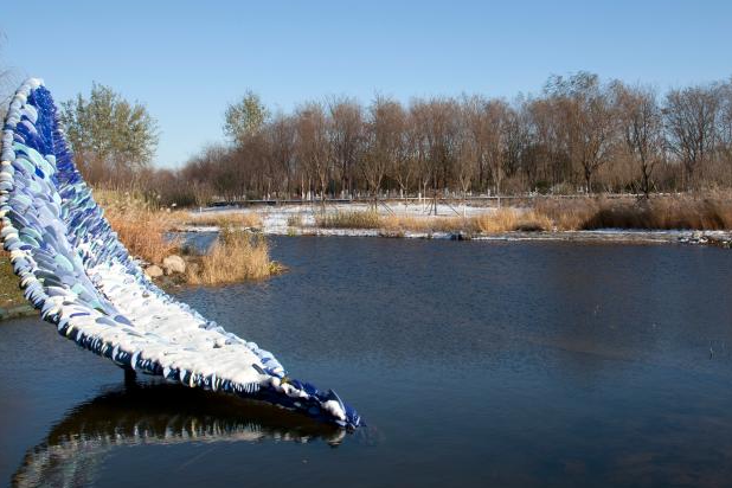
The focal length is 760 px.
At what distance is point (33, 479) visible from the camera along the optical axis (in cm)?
654

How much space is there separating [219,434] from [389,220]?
3006cm

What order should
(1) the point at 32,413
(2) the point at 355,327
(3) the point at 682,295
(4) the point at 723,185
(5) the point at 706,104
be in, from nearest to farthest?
(1) the point at 32,413
(2) the point at 355,327
(3) the point at 682,295
(4) the point at 723,185
(5) the point at 706,104

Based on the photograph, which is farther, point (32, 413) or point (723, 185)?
point (723, 185)

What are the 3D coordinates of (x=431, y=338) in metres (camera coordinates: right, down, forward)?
(1.02, 1.44, 11.76)

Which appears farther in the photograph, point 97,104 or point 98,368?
point 97,104

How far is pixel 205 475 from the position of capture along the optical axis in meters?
6.55

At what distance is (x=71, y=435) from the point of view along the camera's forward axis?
7.59 meters

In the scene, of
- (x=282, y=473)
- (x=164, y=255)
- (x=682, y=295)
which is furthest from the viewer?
(x=164, y=255)

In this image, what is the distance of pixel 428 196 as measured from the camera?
6609 centimetres

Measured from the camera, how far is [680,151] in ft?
208

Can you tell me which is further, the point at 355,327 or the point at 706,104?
the point at 706,104

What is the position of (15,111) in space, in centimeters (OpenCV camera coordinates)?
(-397, -151, 887)

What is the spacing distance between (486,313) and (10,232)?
8.35 meters

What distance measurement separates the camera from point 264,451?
23.1 feet

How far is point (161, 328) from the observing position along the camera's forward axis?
9.12 metres

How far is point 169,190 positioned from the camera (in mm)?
64644

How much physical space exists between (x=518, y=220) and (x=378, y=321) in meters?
23.5

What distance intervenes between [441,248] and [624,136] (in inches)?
1559

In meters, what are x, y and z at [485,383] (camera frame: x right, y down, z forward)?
(1.43, 1.65, 9.11)

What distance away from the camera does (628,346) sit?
10.9m

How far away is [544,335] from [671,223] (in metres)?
23.0

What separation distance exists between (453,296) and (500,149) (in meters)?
50.9
